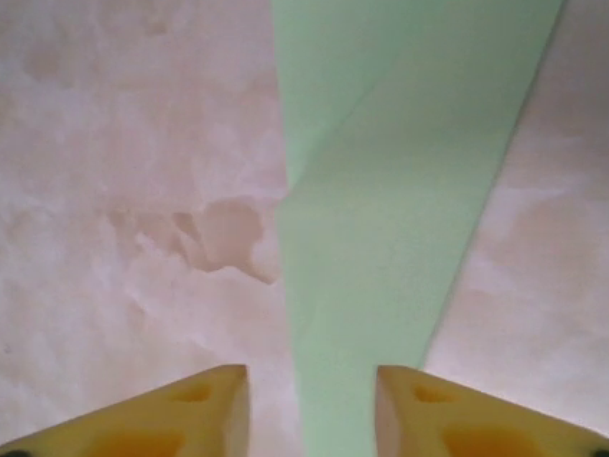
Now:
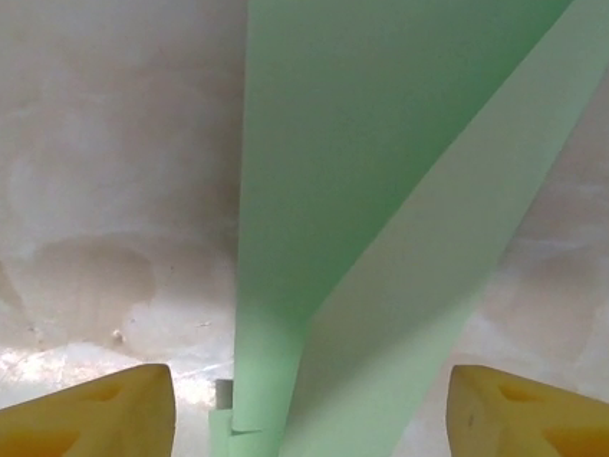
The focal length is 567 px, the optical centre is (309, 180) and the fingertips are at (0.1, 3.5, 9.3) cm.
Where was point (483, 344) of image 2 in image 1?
[486, 280]
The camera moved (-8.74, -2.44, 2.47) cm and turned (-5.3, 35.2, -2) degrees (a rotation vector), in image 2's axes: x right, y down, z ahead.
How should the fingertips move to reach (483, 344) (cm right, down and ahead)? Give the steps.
In image 1: (486, 280)
Lens distortion: small
Corrected for the turn = (486, 280) rotated by (5.3, -35.2, 2) degrees = (123, 225)
Parallax in x = 123 - 483 = -360 px
Pixels from centre = 123 - 309 = -186 px
Depth = (focal length * move right - pixels from centre * move ahead) / parallax = (567 * (-8.74) - (-186) * 2.47) / (-360) = (-4955.58 - (-459.42)) / (-360) = -4496.16 / (-360) = 12.5 cm
Right of the camera = (x - centre x) * depth / focal length = (483 - 309) * 12.5 / 567 = 3.8 cm
Down from the camera = (y - centre y) * depth / focal length = (344 - 180) * 12.5 / 567 = 3.6 cm
From the fingertips = (right, down, depth) - fingertips = (3.8, 3.6, 12.5) - (0.1, 3.5, 9.3) = (3.7, 0.1, 3.2) cm
If I closed now, would that point be between the fingertips? no
